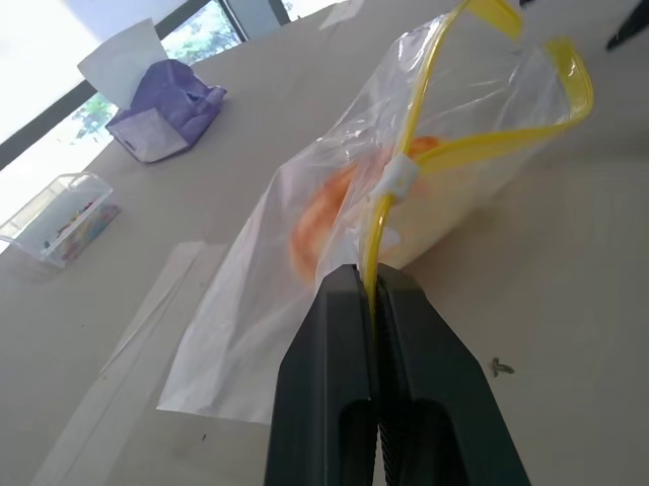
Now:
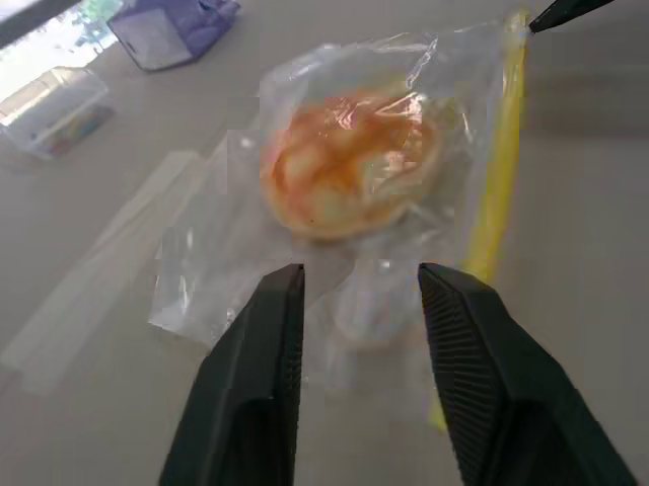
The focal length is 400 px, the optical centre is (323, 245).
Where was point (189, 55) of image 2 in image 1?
[184, 144]
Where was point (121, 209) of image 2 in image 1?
[138, 307]
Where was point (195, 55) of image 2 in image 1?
[190, 143]
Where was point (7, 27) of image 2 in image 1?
[14, 142]
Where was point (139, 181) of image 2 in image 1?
[152, 276]
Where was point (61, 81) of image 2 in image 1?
[67, 187]
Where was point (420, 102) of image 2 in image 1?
hidden
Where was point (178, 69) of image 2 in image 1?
[176, 157]
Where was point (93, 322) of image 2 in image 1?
[124, 434]
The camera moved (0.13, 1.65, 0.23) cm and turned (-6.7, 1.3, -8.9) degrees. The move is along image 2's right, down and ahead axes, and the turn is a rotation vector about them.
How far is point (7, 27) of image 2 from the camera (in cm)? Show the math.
In image 1: (14, 142)
Lens distortion: small
Without the rotation = (14, 142) rotated by (6.7, -1.3, 8.9) degrees = (9, 37)
Shift in y = 37 − 27 = 10 px
Pixels from centre = 37 − 245 = -208 px
Depth = (focal length × move down − pixels from centre × move ahead) ÷ shift = (400 × 1.65 − (-208) × 0.23) ÷ 10 = (660 − (-47.84)) ÷ 10 = 707.84 ÷ 10 = 70.8 cm
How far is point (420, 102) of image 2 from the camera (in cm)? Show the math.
In image 1: hidden, so can't triangulate
Depth by eye ≈ 19.5 cm
